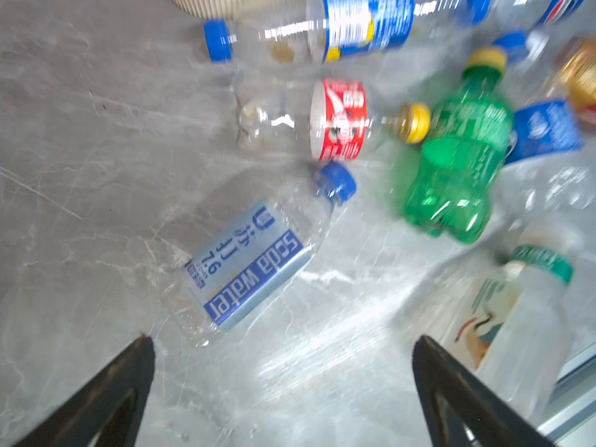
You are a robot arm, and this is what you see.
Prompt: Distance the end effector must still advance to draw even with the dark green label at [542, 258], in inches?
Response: 4.6 in

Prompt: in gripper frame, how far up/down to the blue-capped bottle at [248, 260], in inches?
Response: 1.4 in down

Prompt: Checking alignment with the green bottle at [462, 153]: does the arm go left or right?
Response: Right

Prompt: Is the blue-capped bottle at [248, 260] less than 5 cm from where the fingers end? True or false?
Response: False

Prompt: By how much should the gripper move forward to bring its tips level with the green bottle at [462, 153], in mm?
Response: 145 mm

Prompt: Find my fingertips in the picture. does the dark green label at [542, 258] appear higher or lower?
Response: Higher

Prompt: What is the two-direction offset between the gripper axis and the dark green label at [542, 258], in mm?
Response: 214 mm right; 58 mm down

